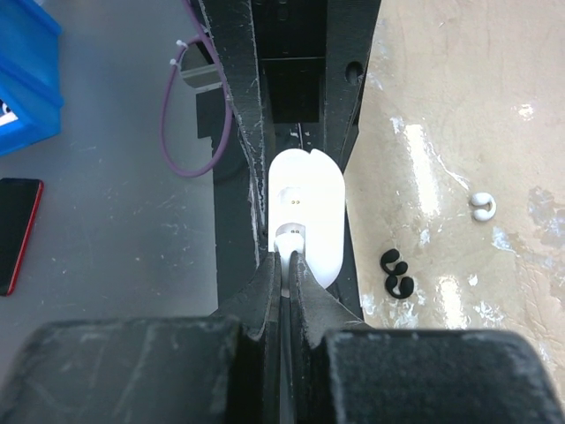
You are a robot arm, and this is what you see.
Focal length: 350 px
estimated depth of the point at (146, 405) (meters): 0.029
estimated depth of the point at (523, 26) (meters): 0.379
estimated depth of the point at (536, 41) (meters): 0.371
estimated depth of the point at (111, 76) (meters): 0.498
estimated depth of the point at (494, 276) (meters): 0.324
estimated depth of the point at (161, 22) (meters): 0.503
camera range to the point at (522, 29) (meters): 0.378
